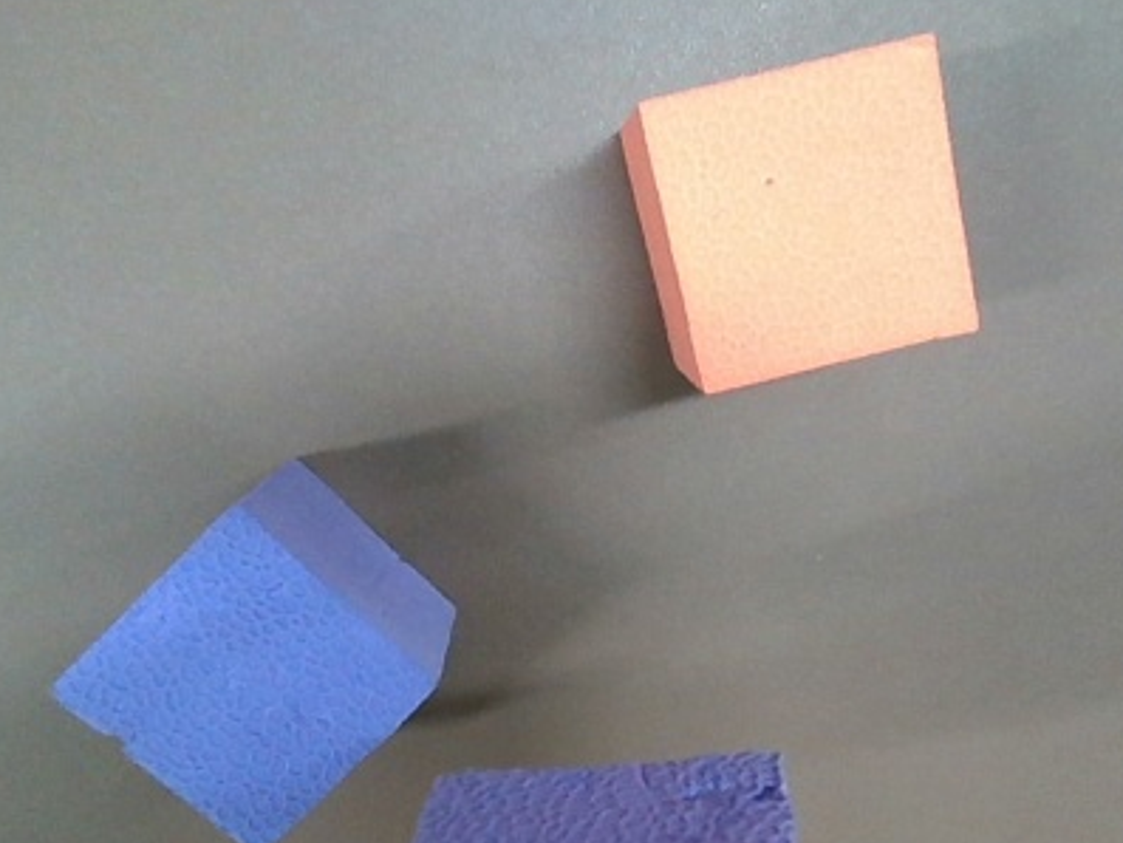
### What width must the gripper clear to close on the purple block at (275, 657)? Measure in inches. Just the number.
3.0

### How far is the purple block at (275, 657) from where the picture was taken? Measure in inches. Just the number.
9.3

